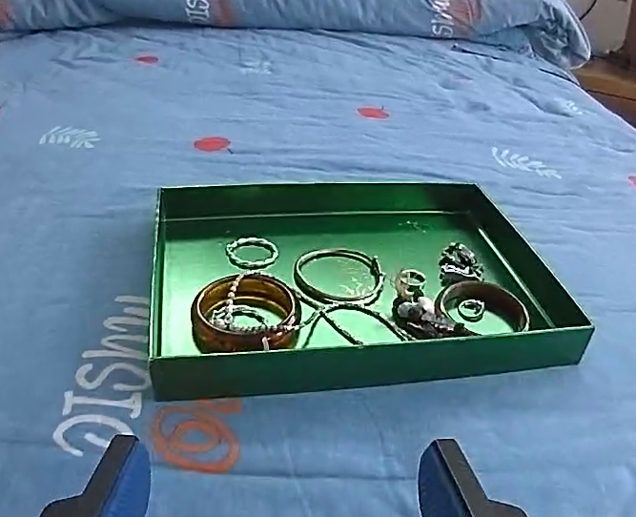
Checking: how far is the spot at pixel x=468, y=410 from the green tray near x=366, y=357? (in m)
0.07 m
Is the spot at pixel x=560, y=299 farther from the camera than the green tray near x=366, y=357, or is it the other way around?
The spot at pixel x=560, y=299
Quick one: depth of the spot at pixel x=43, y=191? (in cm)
55 cm
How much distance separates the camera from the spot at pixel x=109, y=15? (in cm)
119 cm
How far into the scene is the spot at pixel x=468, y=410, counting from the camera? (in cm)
35 cm
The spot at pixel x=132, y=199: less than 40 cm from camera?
No
